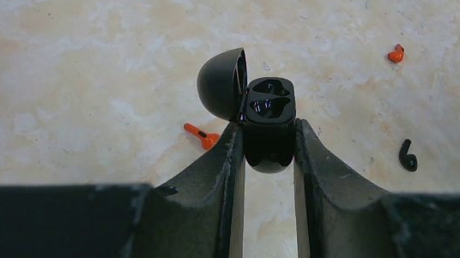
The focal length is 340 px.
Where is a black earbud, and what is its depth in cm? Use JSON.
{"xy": [408, 161], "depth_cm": 30.6}
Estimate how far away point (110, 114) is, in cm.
26.1
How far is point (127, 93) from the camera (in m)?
0.27
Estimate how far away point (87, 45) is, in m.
0.29
